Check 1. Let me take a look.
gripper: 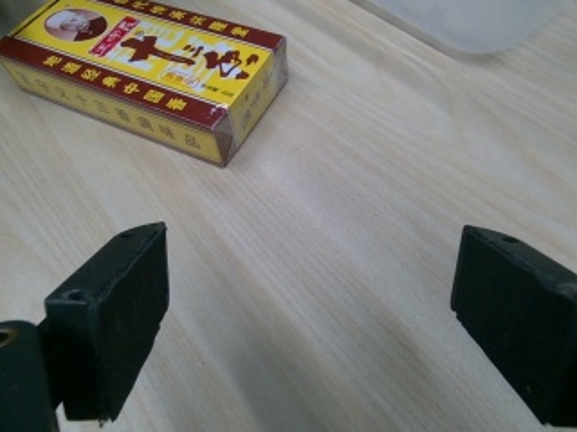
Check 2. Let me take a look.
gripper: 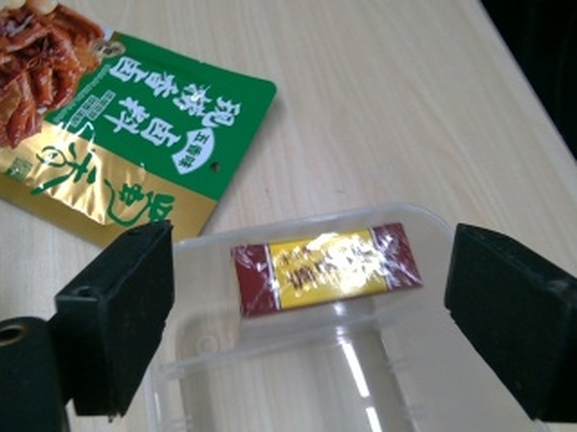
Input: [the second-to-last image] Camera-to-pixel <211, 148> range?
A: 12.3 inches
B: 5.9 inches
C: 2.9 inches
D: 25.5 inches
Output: B: 5.9 inches
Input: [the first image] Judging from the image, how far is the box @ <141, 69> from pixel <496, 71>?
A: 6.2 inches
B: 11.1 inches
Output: A: 6.2 inches
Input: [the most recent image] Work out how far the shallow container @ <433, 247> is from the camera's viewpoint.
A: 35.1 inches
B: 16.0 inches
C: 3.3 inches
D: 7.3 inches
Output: D: 7.3 inches
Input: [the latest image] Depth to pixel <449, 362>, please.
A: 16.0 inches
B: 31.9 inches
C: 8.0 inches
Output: C: 8.0 inches
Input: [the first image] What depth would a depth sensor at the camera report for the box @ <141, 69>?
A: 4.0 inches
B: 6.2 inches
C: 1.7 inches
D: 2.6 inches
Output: B: 6.2 inches
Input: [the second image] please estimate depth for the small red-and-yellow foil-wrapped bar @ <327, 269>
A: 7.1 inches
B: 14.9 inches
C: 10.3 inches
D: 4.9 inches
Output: D: 4.9 inches
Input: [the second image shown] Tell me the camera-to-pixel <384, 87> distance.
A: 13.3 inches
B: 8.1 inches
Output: A: 13.3 inches
